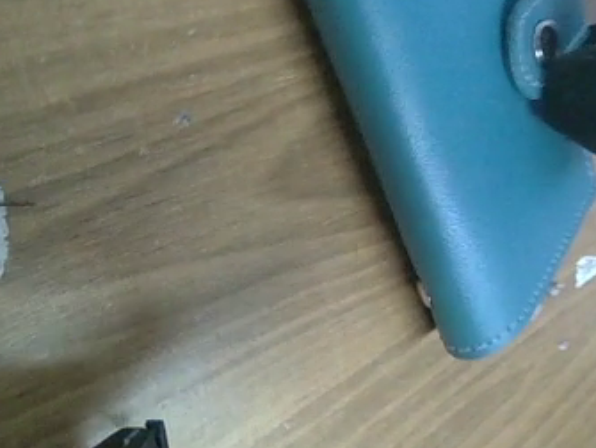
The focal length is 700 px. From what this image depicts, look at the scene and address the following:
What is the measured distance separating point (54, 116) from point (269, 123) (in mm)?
37

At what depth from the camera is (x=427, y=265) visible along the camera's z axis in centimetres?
13.7

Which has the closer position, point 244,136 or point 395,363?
point 244,136

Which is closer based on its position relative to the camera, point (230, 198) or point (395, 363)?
point (230, 198)

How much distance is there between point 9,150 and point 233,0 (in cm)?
4.4

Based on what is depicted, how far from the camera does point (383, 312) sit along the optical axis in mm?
144

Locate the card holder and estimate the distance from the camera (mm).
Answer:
[424, 52], 121 mm

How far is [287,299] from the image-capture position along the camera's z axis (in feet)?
0.419

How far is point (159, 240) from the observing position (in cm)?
11.1

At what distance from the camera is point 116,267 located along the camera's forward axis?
0.106 metres

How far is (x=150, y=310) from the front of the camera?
0.110 m

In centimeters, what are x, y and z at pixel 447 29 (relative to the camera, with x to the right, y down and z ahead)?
(2.7, -3.5, 12.5)

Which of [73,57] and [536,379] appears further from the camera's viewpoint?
[536,379]

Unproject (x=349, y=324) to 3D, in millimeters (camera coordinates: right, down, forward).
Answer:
(10, 20, 138)

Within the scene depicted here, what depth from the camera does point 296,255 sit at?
0.421 ft

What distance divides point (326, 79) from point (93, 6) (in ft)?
0.148

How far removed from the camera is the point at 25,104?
9.7 cm

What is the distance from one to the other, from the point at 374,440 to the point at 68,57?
9.4cm
